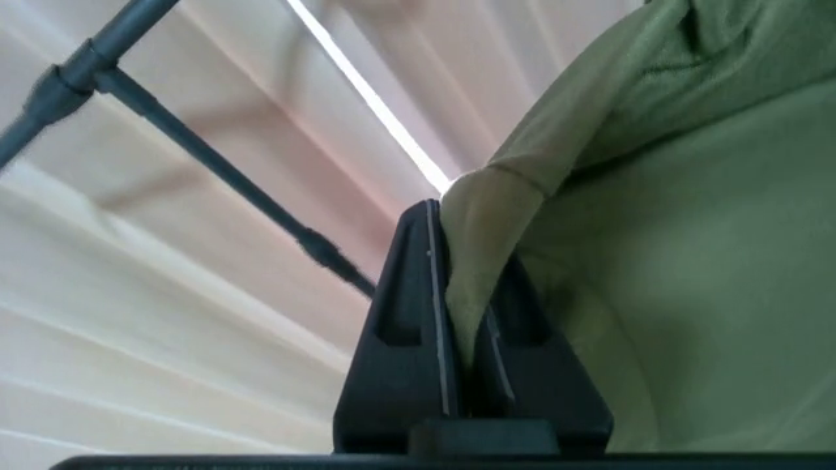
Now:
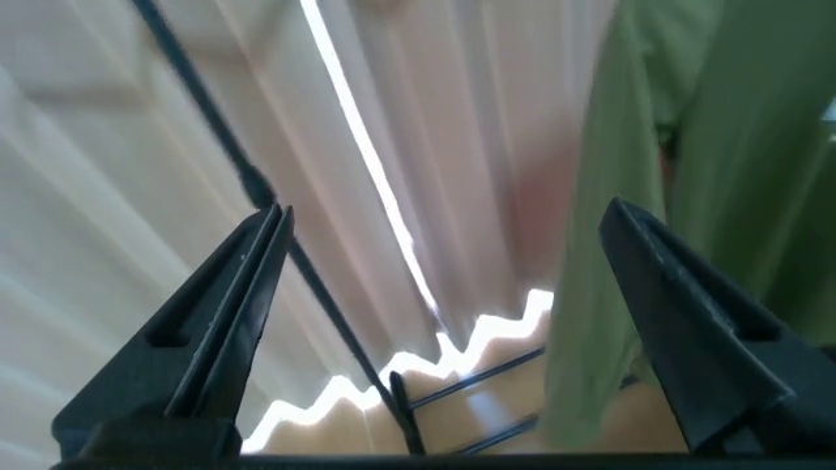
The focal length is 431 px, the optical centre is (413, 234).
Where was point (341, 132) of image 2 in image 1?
[391, 153]
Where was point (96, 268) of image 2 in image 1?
[208, 326]
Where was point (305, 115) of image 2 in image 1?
[350, 145]
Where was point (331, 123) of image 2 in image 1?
[378, 147]
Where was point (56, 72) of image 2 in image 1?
[122, 177]
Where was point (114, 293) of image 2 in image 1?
[230, 343]
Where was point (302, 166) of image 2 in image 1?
[362, 192]
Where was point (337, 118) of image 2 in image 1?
[383, 140]
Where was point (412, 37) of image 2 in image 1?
[440, 30]
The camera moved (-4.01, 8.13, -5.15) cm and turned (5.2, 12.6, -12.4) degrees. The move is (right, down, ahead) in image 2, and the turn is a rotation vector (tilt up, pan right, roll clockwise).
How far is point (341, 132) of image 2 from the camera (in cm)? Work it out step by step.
In image 1: (391, 153)
Lens distortion: small
Without the rotation = (391, 153) rotated by (-5.2, -12.6, 12.4) degrees = (309, 178)
Parallax in y = 178 − 132 = 46 px
Pixels from centre = 178 − 234 = -56 px
Depth = (focal length × move down − pixels from centre × move ahead) ÷ parallax = (431 × 8.13 − (-56) × (-5.15)) ÷ 46 = (3504.03 − 288.4) ÷ 46 = 3215.63 ÷ 46 = 69.9 cm
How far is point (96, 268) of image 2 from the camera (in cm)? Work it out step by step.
In image 1: (208, 326)
Lens distortion: small
Without the rotation = (208, 326) rotated by (-5.2, -12.6, 12.4) degrees = (47, 319)
Parallax in y = 319 − 268 = 51 px
Pixels from centre = 319 − 234 = 85 px
Depth = (focal length × move down − pixels from centre × move ahead) ÷ parallax = (431 × 8.13 − 85 × (-5.15)) ÷ 51 = (3504.03 − (-437.75)) ÷ 51 = 3941.78 ÷ 51 = 77.3 cm
